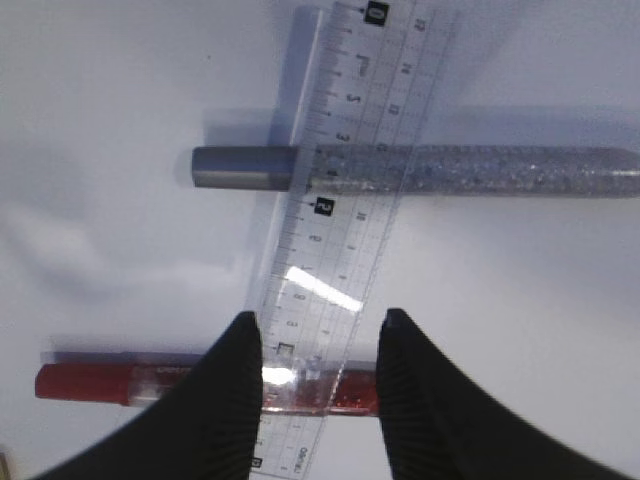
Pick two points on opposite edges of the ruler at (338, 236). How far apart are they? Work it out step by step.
Actual size ≈ 2.9 cm
Opposite edges: (284, 219), (381, 250)
Apparent size = √((381 − 284)² + (250 − 219)²) = 102 px
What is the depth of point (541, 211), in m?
0.150
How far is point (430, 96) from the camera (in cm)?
12.2
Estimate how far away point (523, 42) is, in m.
0.131
